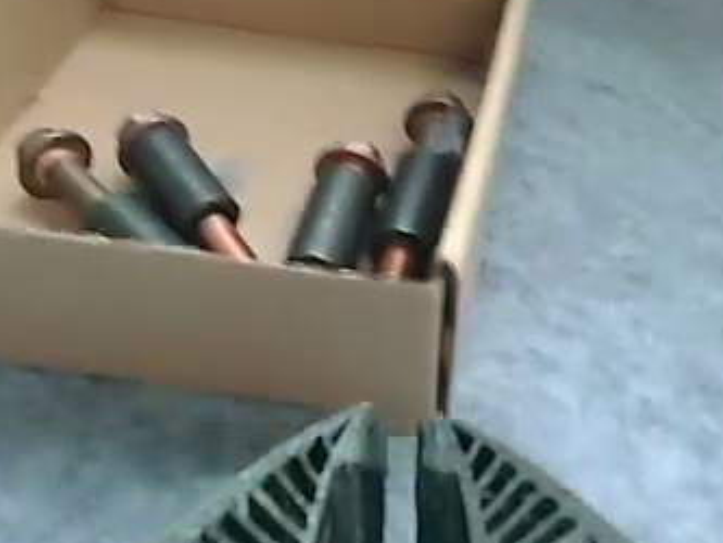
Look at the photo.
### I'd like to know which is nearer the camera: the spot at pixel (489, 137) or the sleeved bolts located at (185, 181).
the spot at pixel (489, 137)

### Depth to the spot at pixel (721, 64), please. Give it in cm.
32.7 centimetres

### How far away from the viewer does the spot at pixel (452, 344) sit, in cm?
20.7 centimetres

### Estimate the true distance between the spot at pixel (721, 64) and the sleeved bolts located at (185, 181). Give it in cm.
18.9 centimetres

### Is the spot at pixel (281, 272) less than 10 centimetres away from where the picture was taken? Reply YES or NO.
NO

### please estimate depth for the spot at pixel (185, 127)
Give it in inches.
11.0 inches

